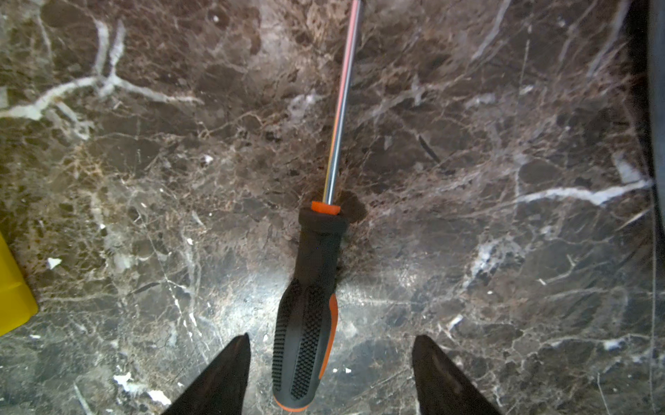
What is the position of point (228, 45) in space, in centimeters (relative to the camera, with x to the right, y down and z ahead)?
(-4.8, -7.5, 11.1)

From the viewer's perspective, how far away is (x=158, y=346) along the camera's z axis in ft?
0.47

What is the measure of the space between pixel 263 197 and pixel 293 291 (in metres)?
0.05

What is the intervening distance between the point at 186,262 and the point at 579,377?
0.24 meters

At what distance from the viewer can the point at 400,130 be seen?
117 mm

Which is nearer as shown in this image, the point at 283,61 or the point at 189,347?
the point at 283,61

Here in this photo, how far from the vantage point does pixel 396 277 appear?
0.13 metres

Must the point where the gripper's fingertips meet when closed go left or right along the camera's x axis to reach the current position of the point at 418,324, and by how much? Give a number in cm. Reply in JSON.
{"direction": "right", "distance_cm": 5.3}

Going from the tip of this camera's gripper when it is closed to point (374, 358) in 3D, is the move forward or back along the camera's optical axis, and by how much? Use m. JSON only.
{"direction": "forward", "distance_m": 0.046}

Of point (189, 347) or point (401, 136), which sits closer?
point (401, 136)

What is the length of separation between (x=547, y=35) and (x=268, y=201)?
153 millimetres

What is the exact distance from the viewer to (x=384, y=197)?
124mm

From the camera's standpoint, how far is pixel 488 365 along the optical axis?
0.14m

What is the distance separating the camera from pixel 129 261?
133 millimetres

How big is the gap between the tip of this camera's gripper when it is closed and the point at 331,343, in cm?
2.3

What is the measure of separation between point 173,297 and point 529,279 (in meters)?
0.20

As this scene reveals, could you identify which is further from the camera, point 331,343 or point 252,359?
point 252,359

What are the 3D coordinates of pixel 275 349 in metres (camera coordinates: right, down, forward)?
(-0.026, 0.062, 0.112)

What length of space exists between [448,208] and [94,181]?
0.19 m

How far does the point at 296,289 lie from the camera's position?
109mm

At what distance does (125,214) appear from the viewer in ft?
0.42

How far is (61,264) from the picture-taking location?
5.26 inches

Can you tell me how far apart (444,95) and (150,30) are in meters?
0.14

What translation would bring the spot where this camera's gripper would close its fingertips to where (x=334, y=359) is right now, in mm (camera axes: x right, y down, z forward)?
(4, 33, 47)

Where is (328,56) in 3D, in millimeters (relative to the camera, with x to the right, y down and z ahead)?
(-1, -70, 112)
